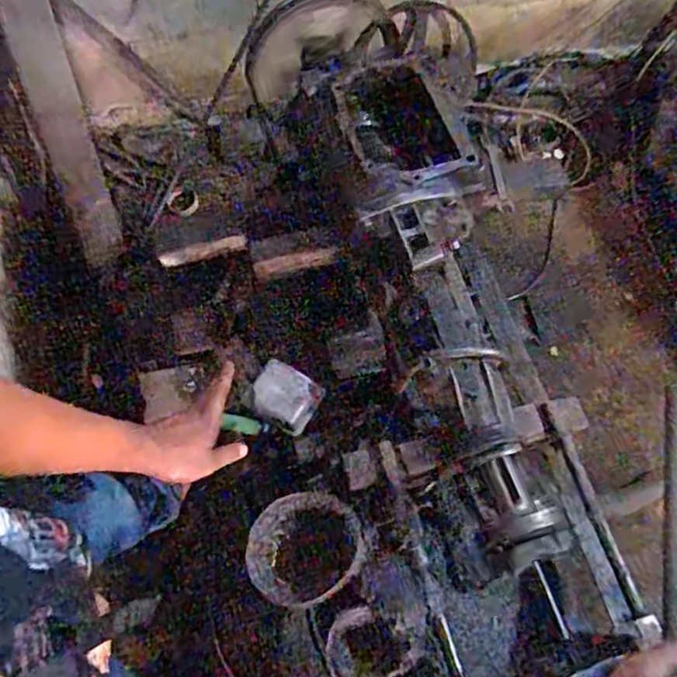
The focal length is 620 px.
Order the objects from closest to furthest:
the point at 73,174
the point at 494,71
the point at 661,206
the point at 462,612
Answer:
the point at 462,612 < the point at 73,174 < the point at 661,206 < the point at 494,71

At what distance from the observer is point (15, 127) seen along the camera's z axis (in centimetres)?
133.9

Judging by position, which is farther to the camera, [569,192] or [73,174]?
[569,192]

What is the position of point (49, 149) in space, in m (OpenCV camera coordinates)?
(-0.643, -0.421, 1.379)

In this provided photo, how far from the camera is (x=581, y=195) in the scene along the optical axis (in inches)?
66.93

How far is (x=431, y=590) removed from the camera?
2.137ft

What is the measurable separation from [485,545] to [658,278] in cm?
122.0

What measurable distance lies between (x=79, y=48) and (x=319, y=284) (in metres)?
1.086

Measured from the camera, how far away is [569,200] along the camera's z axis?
1.708 m

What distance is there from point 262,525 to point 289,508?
35 mm

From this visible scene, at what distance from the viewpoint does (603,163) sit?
168.2 centimetres

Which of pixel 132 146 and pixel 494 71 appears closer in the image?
pixel 132 146

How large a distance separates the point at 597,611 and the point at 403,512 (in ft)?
0.712

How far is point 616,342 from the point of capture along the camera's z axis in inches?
61.62

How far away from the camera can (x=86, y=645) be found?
0.473 meters

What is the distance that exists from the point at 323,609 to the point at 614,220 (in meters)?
1.389

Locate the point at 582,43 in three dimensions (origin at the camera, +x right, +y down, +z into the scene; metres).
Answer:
(0.702, -0.847, 1.783)

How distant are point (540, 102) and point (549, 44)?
16.6 cm

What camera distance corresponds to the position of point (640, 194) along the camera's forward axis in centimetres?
164.0

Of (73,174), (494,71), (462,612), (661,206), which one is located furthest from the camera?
(494,71)

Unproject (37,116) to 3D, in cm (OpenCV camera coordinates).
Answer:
(-65.4, -48.4, 134.8)

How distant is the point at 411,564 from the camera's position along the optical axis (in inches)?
25.93
